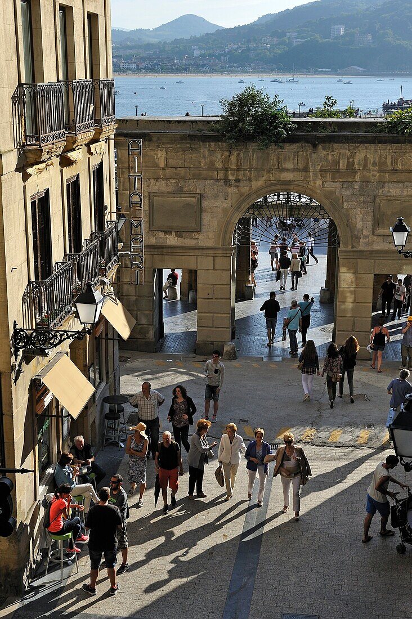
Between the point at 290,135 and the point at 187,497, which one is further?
the point at 290,135

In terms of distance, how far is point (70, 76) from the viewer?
14.1m

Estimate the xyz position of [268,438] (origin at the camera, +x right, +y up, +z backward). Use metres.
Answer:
(1.31, -2.69, -17.34)

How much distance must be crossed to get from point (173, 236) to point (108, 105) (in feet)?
23.3

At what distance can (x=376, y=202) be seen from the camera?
870 inches

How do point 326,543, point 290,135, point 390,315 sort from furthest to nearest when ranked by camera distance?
point 390,315, point 290,135, point 326,543

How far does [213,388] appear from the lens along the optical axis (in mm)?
18078

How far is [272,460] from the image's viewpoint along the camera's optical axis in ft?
45.0

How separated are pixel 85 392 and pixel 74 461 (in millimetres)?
1274

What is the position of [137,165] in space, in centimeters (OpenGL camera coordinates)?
(-186, 388, -2245)

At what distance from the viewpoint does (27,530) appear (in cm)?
1184

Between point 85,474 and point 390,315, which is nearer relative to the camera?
point 85,474

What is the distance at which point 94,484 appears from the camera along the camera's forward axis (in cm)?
1405

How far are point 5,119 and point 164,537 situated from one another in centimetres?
694

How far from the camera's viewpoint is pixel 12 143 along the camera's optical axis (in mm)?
10695

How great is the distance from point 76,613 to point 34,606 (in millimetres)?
623

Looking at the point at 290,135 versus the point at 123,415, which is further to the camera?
the point at 290,135

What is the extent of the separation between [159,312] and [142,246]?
3519 mm

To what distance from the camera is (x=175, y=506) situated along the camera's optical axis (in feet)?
47.0

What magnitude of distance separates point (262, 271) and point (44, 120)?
2367 centimetres

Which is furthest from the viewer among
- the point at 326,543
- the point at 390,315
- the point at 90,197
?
the point at 390,315

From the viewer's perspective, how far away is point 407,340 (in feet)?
70.7

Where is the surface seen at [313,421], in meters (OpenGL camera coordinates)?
(2.37, -2.47, -18.31)
